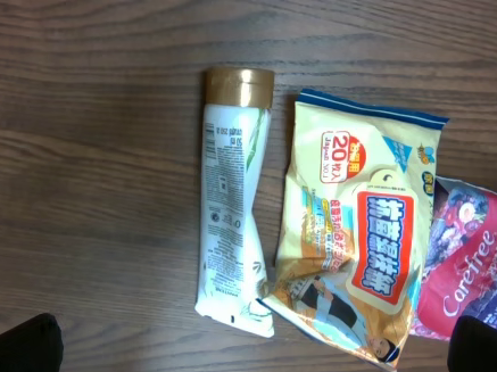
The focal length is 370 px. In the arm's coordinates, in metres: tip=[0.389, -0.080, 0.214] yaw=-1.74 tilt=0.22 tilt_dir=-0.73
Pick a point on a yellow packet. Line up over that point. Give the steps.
Yellow packet: pixel (359, 176)
Going straight down, the gripper lands at: (218, 186)
Offset right in the image ~ 0.107 m
Offset up in the image ~ 0.006 m
Image right, in the arm's axes = (cos(yaw), sin(yaw)) = (cos(-1.74), sin(-1.74)) = (-0.168, -0.986)
Image up, in the arm's axes = (-sin(yaw), cos(yaw)) = (0.986, -0.168)
Move = offset right * image right + offset up * image up = 0.107 * (-0.168, -0.986) + 0.006 * (0.986, -0.168) = (-0.012, -0.107) m
Goal = tip + move = (0.389, -0.080) + (-0.012, -0.107) = (0.377, -0.187) m
Distance to move = sqrt((-0.012)**2 + (-0.107)**2) = 0.108 m
Lined up to begin with (within 0.02 m)? 0.108 >= 0.02, so no
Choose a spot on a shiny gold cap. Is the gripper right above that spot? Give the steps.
Shiny gold cap: pixel (239, 87)
Going straight down, the gripper lands at: (218, 186)
Offset right in the image ~ 0.015 m
Offset up in the image ~ 0.068 m
Image right, in the arm's axes = (cos(yaw), sin(yaw)) = (cos(-1.74), sin(-1.74)) = (-0.168, -0.986)
Image up, in the arm's axes = (-sin(yaw), cos(yaw)) = (0.986, -0.168)
Move = offset right * image right + offset up * image up = 0.015 * (-0.168, -0.986) + 0.068 * (0.986, -0.168) = (0.065, -0.026) m
Goal = tip + move = (0.389, -0.080) + (0.065, -0.026) = (0.454, -0.106) m
Distance to move = sqrt(0.065**2 + (-0.026)**2) = 0.070 m
Lined up (within 0.02 m)? 0.070 >= 0.02, so no
